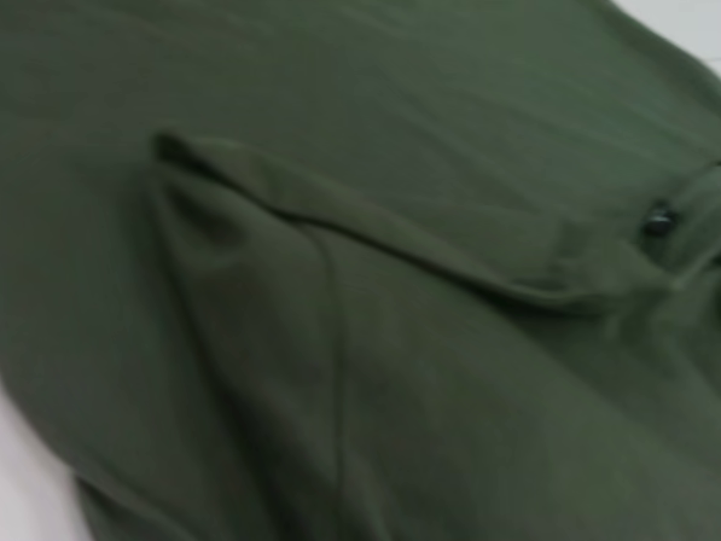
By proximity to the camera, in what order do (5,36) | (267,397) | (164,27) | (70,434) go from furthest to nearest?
1. (164,27)
2. (5,36)
3. (267,397)
4. (70,434)

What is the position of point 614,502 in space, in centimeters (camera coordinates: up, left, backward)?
(-8.1, -8.8, -25.8)

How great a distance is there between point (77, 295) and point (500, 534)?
0.525ft

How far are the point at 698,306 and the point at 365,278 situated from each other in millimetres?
171

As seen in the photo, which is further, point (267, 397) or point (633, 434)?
point (633, 434)

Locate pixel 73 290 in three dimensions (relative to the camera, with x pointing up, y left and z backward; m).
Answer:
(-0.007, 0.098, -0.252)

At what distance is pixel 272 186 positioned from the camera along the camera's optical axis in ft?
1.049

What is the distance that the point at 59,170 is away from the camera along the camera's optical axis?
0.290m

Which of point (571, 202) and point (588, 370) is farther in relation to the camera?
point (571, 202)

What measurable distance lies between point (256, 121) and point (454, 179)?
4.01 inches

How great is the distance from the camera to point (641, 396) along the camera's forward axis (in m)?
0.296

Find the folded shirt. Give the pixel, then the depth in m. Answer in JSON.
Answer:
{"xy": [347, 312], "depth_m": 0.280}

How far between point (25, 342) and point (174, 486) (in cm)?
6.7

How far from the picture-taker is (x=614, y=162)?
42.7 cm

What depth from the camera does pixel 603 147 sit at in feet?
1.432

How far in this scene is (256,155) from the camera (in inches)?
13.13

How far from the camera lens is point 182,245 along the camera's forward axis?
27.8 cm

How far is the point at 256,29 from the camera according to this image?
414mm
